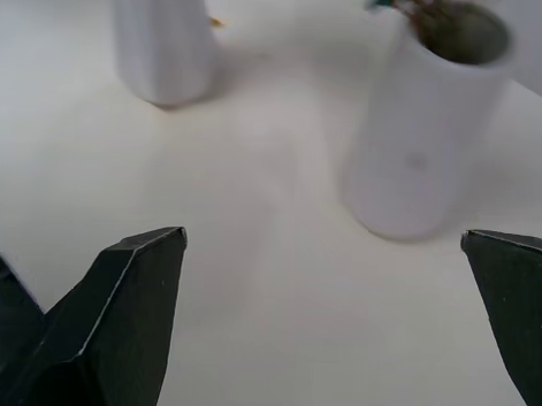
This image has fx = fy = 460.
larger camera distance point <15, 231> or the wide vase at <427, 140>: point <15, 231>
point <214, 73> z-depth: 372 mm
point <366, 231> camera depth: 312 mm
